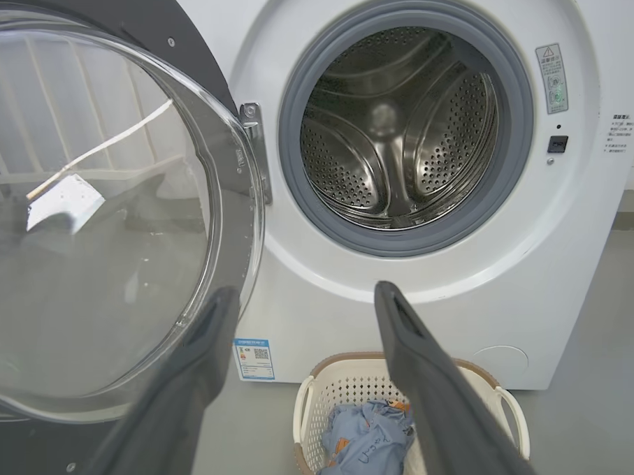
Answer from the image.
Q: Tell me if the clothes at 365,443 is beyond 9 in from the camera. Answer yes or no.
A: Yes.
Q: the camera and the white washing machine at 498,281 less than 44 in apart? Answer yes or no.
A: Yes.
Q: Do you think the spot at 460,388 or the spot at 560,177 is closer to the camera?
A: The spot at 460,388.
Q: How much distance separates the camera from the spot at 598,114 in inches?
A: 15.4 in.
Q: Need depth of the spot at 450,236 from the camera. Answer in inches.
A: 19.8 in.
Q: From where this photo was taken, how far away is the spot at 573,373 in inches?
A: 26.1 in.
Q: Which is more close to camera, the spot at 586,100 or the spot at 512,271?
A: The spot at 586,100.
